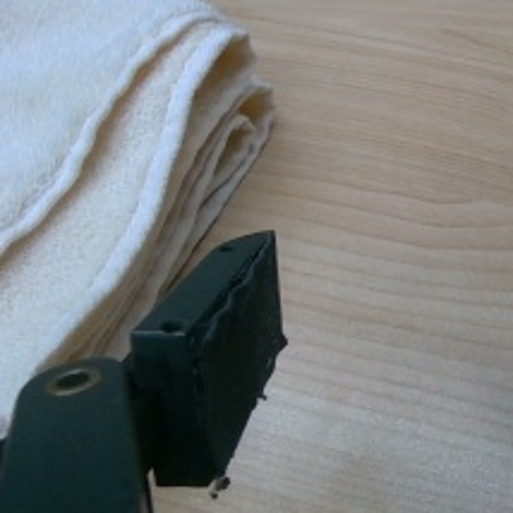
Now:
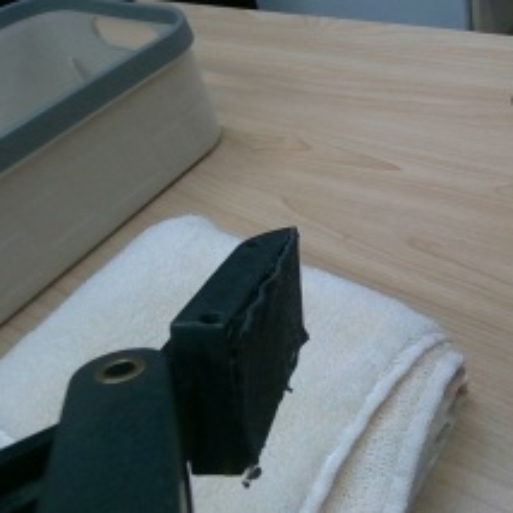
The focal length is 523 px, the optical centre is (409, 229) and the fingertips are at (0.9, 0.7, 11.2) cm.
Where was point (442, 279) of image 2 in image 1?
[259, 36]
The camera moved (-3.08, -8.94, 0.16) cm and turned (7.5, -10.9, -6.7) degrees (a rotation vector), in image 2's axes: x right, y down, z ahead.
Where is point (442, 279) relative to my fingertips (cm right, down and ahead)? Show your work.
Same point in image 1: (259, 36)
Lens distortion: small
With the camera's turn undone = (259, 36) rotated by (-7.5, 10.9, 6.7) degrees = (384, 106)
Parallax in y = 106 - 279 = -173 px
Pixels from centre = 106 - 229 = -123 px
Depth = (focal length * move down - pixels from centre * move ahead) / parallax = (523 * (-8.94) - (-123) * 0.16) / (-173) = (-4675.62 - (-19.68)) / (-173) = -4655.94 / (-173) = 26.9 cm
Right of the camera = (x - centre x) * depth / focal length = (442 - 409) * 26.9 / 523 = 1.7 cm
Down from the camera = (y - centre y) * depth / focal length = (279 - 229) * 26.9 / 523 = 2.6 cm
Offset = (right, down, depth) - fingertips = (1.7, 2.6, 26.9) - (0.9, 0.7, 11.2) = (0.8, 1.9, 15.7) cm
Between the fingers? no
